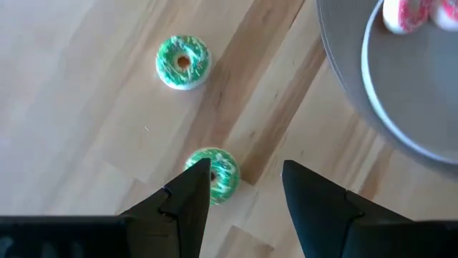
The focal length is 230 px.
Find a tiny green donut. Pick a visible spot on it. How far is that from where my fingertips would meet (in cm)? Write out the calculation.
Where the fingertips would meet: pixel (252, 172), depth ~ 11.0 cm
Tiny green donut: pixel (218, 173), depth ~ 20.9 cm
Ahead = object depth - fingertip depth = 20.9 - 11.0 = 9.9 cm
Right of the fingertips ~ -2.1 cm
Down from the fingertips ~ 1.9 cm
Total distance = sqrt(ahead**2 + right**2 + down**2) = sqrt(9.9**2 + (-2.1)**2 + 1.9**2) = 10.3 cm
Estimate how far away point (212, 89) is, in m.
0.233
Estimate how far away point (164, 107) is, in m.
0.232
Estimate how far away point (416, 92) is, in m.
0.229
